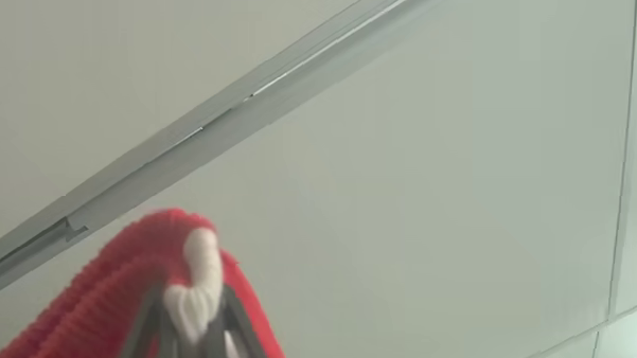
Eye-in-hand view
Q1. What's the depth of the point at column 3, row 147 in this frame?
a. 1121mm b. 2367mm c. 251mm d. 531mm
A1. d

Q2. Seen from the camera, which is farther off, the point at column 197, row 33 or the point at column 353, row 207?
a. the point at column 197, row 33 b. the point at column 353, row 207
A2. b

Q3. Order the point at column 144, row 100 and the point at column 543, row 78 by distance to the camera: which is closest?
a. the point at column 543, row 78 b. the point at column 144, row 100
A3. b

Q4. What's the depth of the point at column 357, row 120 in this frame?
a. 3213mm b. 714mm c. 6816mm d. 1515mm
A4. b

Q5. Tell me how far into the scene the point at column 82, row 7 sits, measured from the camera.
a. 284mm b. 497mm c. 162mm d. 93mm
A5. b

